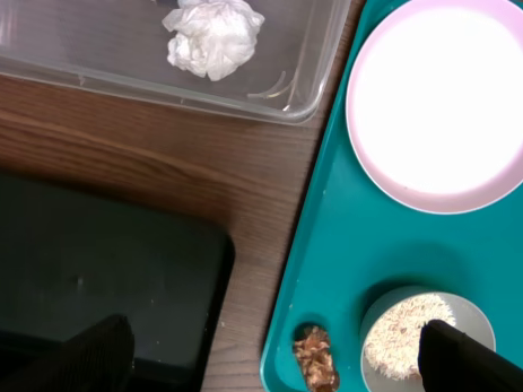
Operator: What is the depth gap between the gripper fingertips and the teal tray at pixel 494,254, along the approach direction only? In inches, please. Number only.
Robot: 9.0
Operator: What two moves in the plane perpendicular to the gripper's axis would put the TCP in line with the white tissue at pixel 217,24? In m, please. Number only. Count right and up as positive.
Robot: -0.045, +0.073
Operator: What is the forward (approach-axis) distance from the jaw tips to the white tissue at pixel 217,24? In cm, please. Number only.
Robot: 23.4
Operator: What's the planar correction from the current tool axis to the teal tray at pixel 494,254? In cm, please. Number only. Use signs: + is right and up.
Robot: +21.2, -12.8
